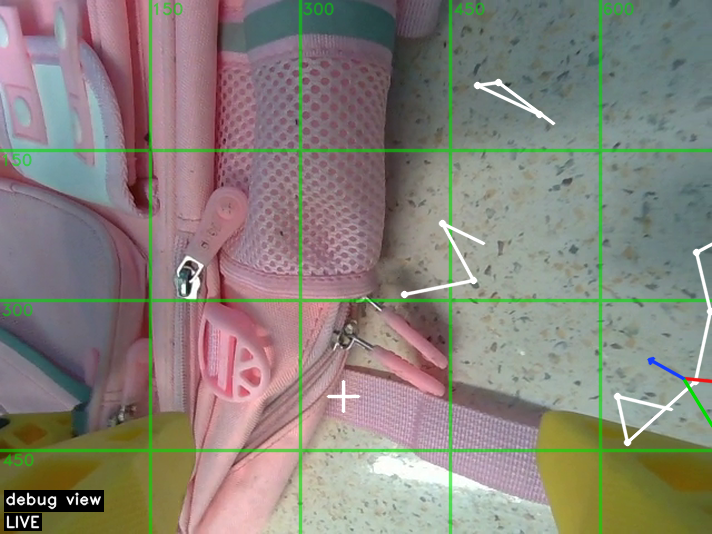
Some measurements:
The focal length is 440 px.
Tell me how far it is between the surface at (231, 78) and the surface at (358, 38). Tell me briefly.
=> That's roughly 4.1 centimeters.
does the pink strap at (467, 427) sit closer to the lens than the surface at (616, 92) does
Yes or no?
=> No
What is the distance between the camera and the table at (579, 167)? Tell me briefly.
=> About 12.6 centimeters.
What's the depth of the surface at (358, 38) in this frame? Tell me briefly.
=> I'd say 11.0 centimeters.
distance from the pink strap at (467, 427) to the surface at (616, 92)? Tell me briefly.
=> My estimate is 11.6 centimeters.
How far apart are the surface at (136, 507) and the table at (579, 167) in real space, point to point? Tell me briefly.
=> Around 13.5 centimeters.
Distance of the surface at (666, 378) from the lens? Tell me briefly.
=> The camera is 12.2 centimeters from the surface at (666, 378).
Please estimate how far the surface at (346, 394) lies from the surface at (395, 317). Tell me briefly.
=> Estimated: 4.3 centimeters.
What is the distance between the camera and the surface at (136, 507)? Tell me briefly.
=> 7.2 centimeters, roughly.
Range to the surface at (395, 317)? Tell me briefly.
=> I'd estimate 16.1 centimeters.
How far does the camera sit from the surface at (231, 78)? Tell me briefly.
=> Close to 12.7 centimeters.
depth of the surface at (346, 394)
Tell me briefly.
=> About 18.0 centimeters.
